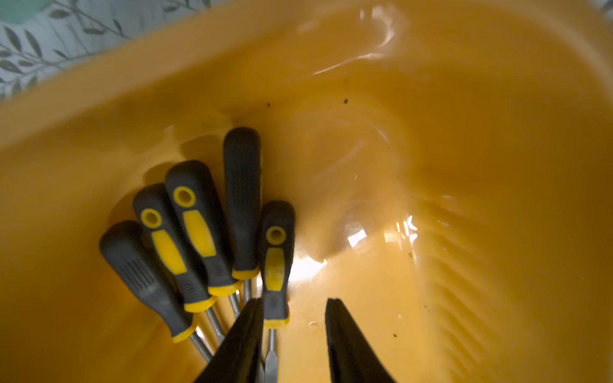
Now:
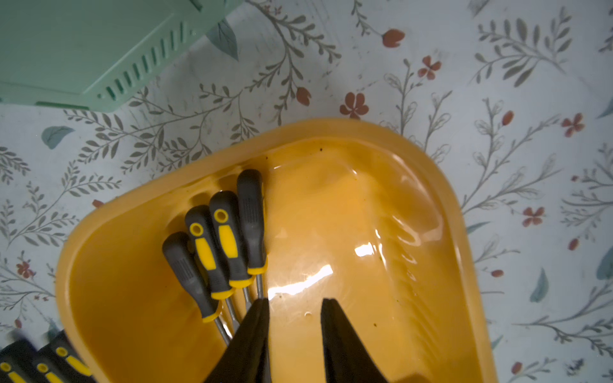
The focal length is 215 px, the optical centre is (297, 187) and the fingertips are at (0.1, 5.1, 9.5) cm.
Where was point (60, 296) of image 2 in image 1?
out of view
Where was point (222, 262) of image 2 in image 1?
[194, 262]
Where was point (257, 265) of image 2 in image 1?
[247, 266]
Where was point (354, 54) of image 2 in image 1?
out of view
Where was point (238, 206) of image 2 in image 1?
[216, 182]
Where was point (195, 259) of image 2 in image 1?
[155, 257]
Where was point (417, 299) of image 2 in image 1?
[458, 306]
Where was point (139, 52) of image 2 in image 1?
out of view
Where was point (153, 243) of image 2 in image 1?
[86, 237]
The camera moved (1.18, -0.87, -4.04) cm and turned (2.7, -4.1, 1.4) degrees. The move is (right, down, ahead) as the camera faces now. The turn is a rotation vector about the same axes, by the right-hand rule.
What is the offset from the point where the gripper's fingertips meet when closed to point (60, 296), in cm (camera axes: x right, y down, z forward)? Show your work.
Match in image 1: out of view, so can't triangulate
Depth by eye ≈ 8.8 cm
Right of the camera ≈ -9.7 cm
Down from the camera ≈ 4.2 cm
From the fingertips = (right, down, depth) - fingertips = (-9.7, 4.2, 8.8) - (0.1, 5.1, 9.5) = (-9.8, -0.9, -0.7) cm
Would the fingertips close on that exact spot? no
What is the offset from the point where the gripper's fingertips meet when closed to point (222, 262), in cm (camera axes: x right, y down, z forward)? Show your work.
Match in image 1: (194, 262)
Lens distortion: small
Without the rotation = (194, 262) rotated by (-2.7, 4.1, -1.4) degrees = (213, 273)
Shift in y = 273 - 262 = 11 px
Pixels from centre = 273 - 187 = 86 px
Depth = (focal length · move down - pixels from centre · move ahead) / shift = (215 · (-0.87) - 86 · (-4.04)) / 11 = (-187.05 - (-347.44)) / 11 = 160.39 / 11 = 14.6 cm
Right of the camera ≈ -5.1 cm
Down from the camera ≈ 4.7 cm
From the fingertips = (right, down, depth) - fingertips = (-5.1, 4.7, 14.6) - (0.1, 5.1, 9.5) = (-5.2, -0.4, 5.1) cm
Would the fingertips close on that exact spot? no
